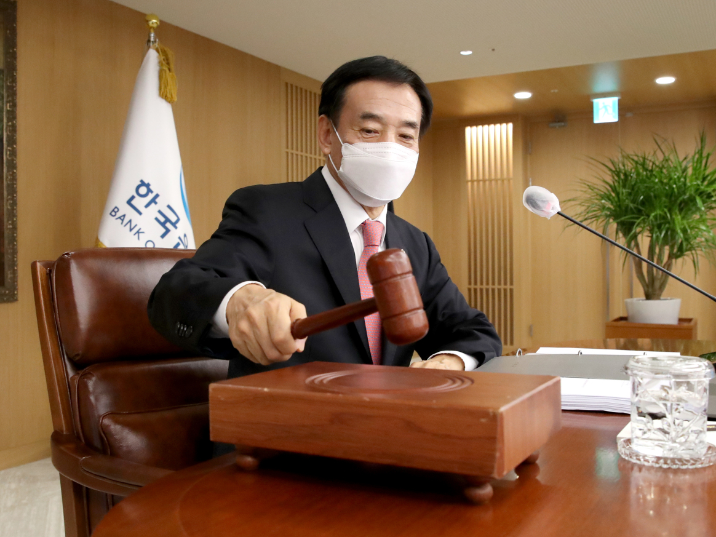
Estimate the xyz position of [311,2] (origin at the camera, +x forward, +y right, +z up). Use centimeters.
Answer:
(404, -29, 168)

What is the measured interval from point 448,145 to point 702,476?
747 centimetres

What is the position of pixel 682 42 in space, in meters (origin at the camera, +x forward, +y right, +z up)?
(4.87, 2.48, 1.72)

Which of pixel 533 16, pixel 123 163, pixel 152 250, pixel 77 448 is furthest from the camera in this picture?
pixel 533 16

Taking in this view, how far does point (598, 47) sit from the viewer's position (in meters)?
4.94

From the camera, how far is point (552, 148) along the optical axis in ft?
24.6

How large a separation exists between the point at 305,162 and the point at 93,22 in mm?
2244

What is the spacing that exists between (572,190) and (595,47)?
265 cm

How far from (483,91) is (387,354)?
5628mm

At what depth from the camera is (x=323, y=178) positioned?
1542 millimetres

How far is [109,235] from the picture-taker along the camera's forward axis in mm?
3481

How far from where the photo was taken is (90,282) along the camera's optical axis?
1380 mm

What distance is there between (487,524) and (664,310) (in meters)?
4.25

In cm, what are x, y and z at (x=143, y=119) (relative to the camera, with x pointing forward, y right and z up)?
(361, -121, 84)

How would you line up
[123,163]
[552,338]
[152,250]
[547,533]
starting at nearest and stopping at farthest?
[547,533], [152,250], [123,163], [552,338]

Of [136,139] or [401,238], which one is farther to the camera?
[136,139]

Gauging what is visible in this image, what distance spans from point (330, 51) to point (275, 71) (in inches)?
25.3

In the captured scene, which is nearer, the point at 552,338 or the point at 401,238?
the point at 401,238

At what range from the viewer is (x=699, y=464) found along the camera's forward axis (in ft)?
2.44

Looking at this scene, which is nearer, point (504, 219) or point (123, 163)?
point (123, 163)

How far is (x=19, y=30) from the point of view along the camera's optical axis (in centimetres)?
361

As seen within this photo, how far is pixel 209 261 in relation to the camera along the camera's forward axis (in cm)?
124

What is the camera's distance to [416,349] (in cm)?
154
